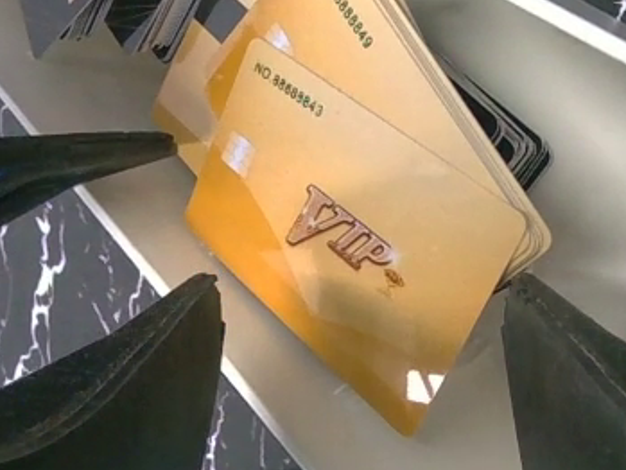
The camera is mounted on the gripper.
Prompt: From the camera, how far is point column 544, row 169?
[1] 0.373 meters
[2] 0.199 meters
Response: [2]

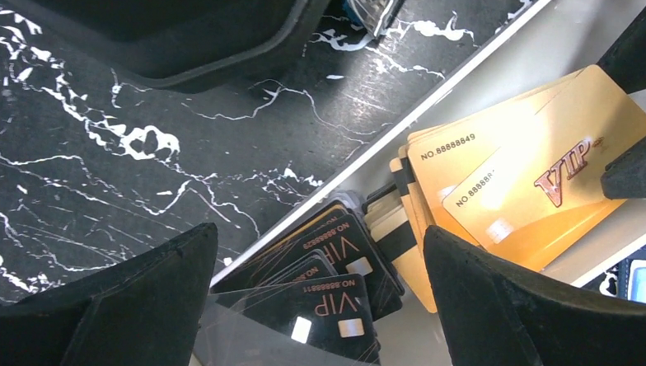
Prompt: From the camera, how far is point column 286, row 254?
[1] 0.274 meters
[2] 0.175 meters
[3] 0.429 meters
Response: [2]

